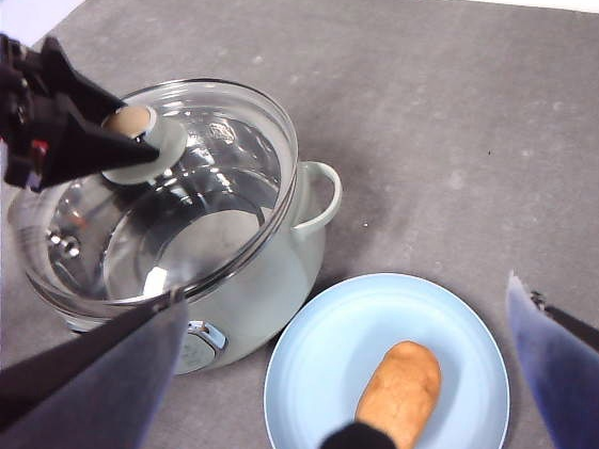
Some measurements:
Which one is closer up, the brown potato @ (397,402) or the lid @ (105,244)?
the brown potato
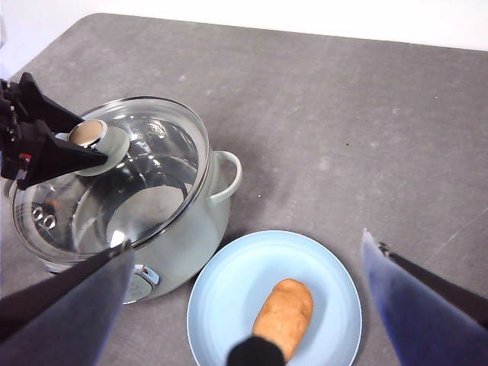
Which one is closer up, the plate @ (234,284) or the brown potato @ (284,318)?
the brown potato
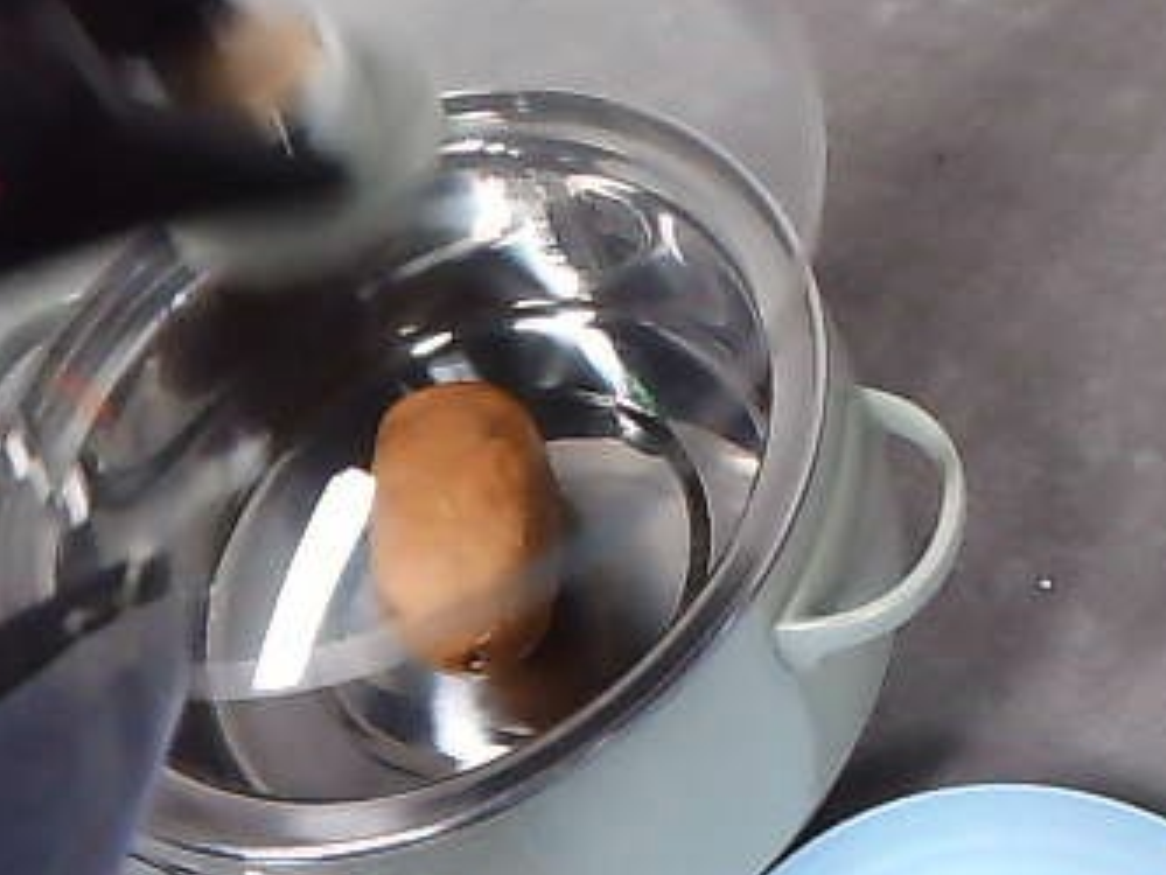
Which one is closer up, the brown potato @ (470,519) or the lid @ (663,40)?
the brown potato
